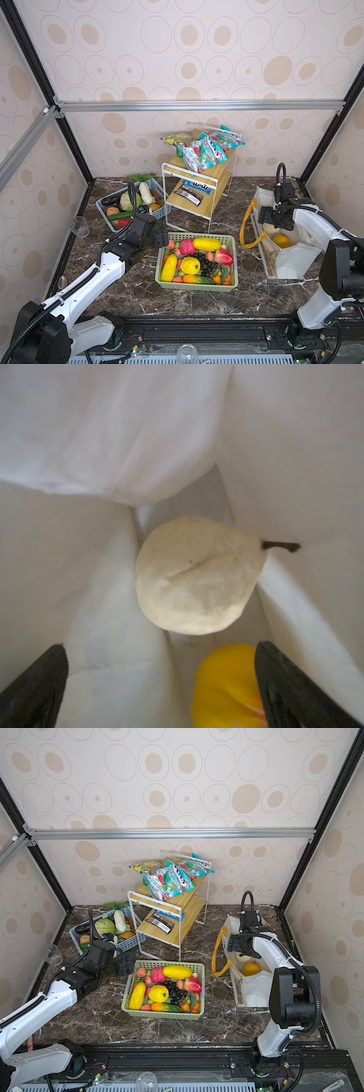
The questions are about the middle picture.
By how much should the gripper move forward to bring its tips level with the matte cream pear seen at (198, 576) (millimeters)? 34 mm.
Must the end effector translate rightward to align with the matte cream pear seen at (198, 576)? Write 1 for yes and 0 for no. 1
